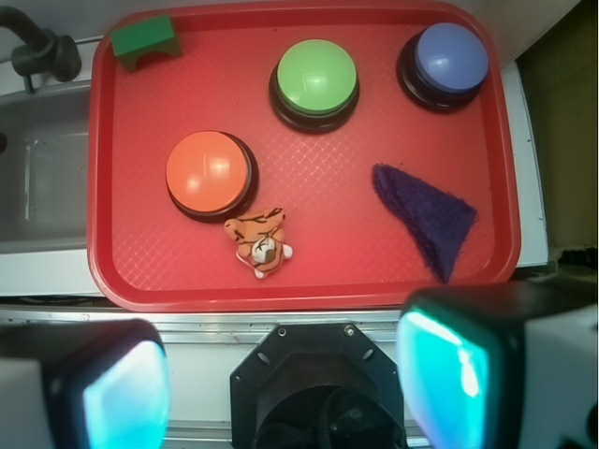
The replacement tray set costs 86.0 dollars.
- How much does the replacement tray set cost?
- 86.0 dollars
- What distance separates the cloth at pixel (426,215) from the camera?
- 292 mm
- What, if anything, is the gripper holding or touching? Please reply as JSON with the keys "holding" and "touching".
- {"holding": null, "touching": null}
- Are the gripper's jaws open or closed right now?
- Open, spread wide apart
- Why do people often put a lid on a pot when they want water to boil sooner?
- The lid traps heat and steam, so the water warms up faster.
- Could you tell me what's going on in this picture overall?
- A red tray sits on a pale surface next to a grey sink and is seen from above. On it are three round domed buttons in orange, green and blue, a green block with an arch cut out, a small tiger-striped toy and a dark purple cloth. Parts of a robot gripper show along the bottom edge, with a bright blue-green glow on both sides.
